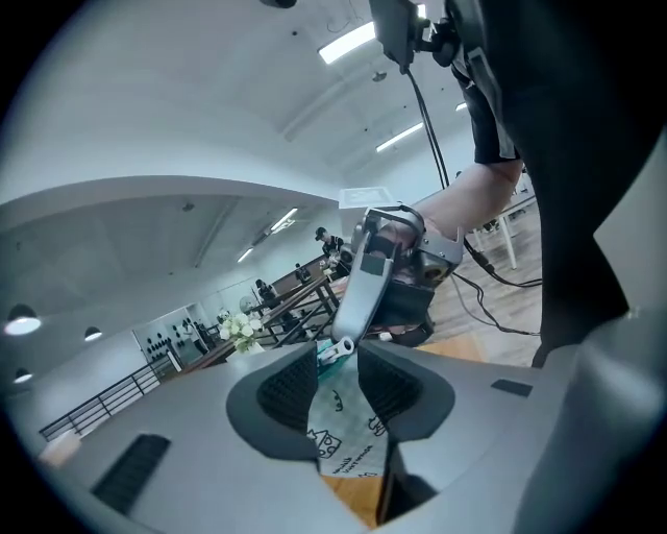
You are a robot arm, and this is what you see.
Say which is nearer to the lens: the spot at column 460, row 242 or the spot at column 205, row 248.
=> Looks like the spot at column 460, row 242.
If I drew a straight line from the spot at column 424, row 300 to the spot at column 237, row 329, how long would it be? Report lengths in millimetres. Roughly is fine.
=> Around 607 mm, point to point.
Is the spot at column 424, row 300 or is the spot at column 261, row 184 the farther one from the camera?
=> It's the spot at column 261, row 184.
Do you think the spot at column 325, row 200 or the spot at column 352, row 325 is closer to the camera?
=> The spot at column 352, row 325 is closer to the camera.
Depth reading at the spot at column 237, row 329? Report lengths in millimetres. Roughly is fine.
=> Its depth is about 501 mm.
